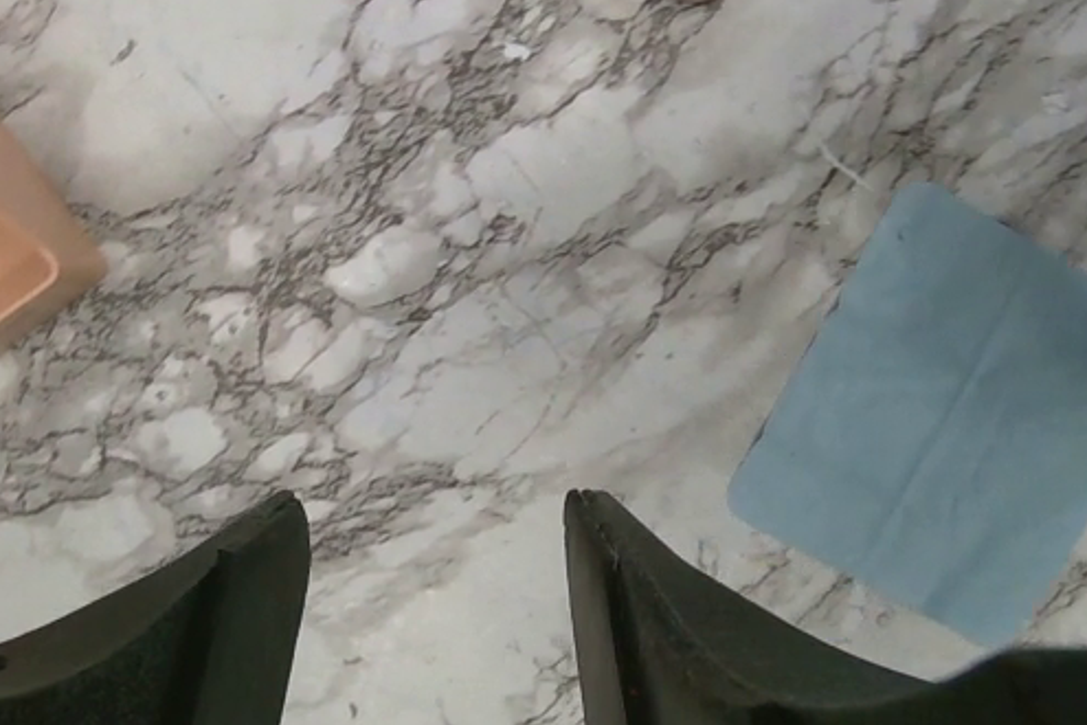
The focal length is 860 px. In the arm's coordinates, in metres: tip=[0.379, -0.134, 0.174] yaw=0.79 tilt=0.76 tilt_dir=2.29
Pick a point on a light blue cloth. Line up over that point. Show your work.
Light blue cloth: pixel (949, 433)
Going straight down, the gripper lands at: (425, 404)
Gap right in the image: about 0.197 m
Gap up in the image: about -0.014 m
Image right, in the arm's axes = (cos(yaw), sin(yaw)) = (cos(0.79), sin(0.79)) = (0.704, 0.710)
Image up, in the arm's axes = (-sin(yaw), cos(yaw)) = (-0.710, 0.704)
Move = gap right * image right + gap up * image up = 0.197 * (0.704, 0.710) + (-0.014) * (-0.710, 0.704) = (0.149, 0.130) m
Goal = tip + move = (0.379, -0.134) + (0.149, 0.130) = (0.528, -0.004) m
Length of the move = sqrt(0.149^2 + 0.130^2) = 0.198 m
Lined up already (within 0.02 m)? 0.198 >= 0.02, so no
